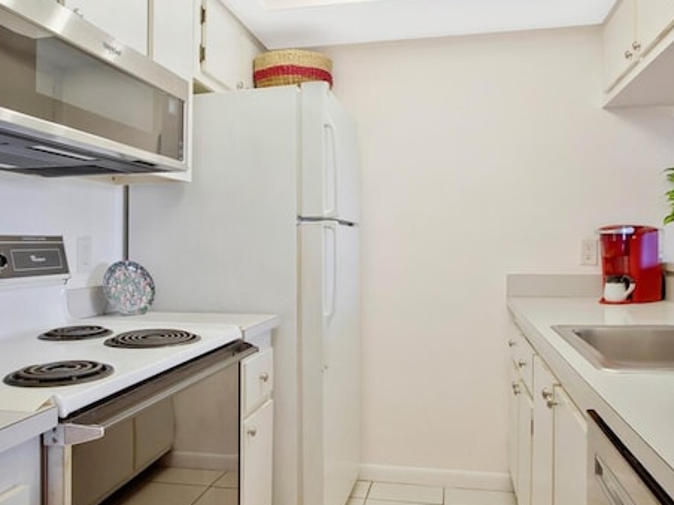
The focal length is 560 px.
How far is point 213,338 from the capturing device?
5.07 ft

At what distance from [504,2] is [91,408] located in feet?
7.27

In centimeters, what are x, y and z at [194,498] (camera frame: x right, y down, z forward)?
(-36, 62, 139)

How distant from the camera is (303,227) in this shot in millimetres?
2017

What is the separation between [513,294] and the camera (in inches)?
104

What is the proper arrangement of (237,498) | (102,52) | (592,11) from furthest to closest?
(592,11) → (237,498) → (102,52)

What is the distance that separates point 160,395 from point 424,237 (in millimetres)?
1805

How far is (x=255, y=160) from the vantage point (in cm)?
204

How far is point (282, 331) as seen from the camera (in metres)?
2.02

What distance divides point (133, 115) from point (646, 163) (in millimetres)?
2239

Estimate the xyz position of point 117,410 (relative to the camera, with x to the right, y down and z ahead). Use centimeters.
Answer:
(-42, 30, 106)

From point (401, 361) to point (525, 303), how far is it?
27.7 inches

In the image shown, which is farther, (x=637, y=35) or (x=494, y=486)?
(x=494, y=486)

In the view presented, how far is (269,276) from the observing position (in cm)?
202

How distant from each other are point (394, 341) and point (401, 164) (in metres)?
0.88

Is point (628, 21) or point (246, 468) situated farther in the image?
point (628, 21)

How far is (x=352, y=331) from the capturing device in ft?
8.34

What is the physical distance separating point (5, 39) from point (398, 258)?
202cm

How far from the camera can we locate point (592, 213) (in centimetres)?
264

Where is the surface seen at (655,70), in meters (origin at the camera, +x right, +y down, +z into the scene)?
(1.15, -0.66, 2.08)

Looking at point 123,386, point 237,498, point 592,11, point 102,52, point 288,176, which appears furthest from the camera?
point 592,11

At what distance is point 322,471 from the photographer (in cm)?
202
